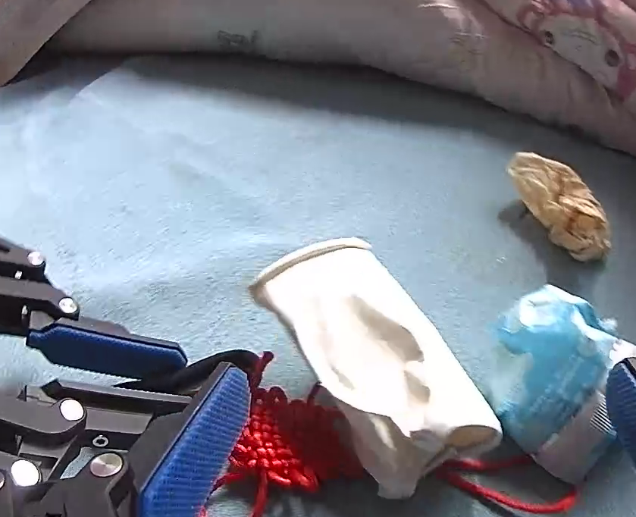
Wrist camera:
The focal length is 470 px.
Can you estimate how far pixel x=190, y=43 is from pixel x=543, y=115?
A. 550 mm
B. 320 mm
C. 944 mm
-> B. 320 mm
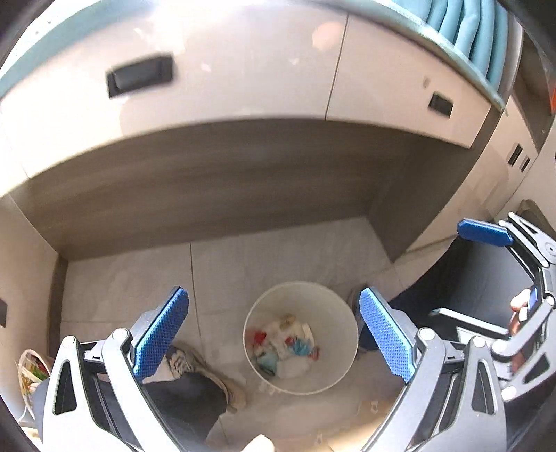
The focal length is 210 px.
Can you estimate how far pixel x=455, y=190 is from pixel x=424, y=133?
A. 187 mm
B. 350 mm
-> B. 350 mm
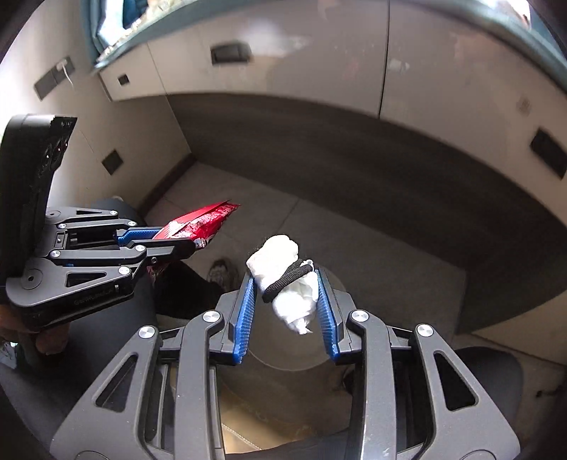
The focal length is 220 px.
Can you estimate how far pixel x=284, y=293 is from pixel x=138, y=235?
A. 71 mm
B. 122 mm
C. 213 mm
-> B. 122 mm
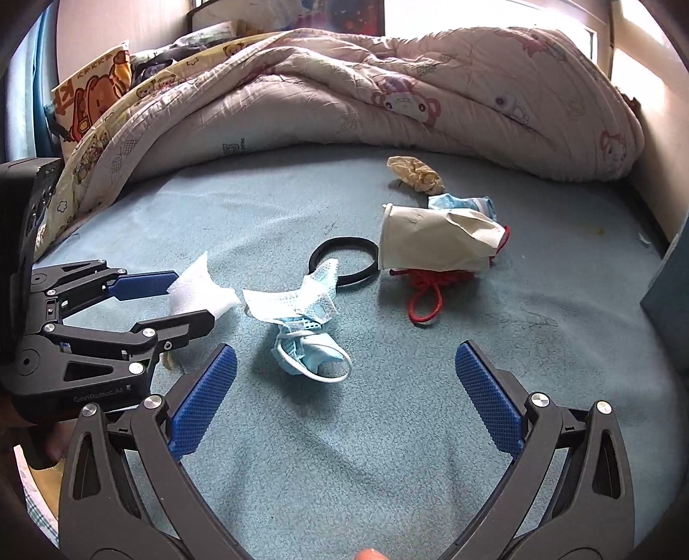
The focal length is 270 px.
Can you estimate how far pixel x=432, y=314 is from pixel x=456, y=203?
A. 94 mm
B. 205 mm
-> A. 94 mm
